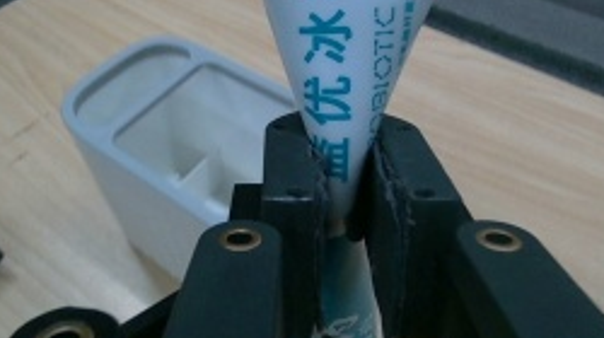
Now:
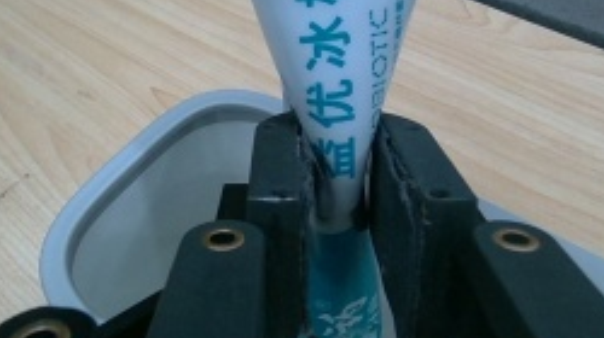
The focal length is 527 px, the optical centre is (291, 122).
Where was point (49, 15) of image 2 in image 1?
[67, 14]
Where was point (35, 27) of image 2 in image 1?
[57, 22]
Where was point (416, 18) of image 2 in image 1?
hidden
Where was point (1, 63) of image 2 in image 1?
[33, 46]
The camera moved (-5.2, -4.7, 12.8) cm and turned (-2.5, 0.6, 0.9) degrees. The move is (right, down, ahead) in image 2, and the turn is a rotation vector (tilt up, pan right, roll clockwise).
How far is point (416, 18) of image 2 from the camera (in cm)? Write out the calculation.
Match in image 1: hidden, so can't triangulate
Estimated depth ~ 34.7 cm
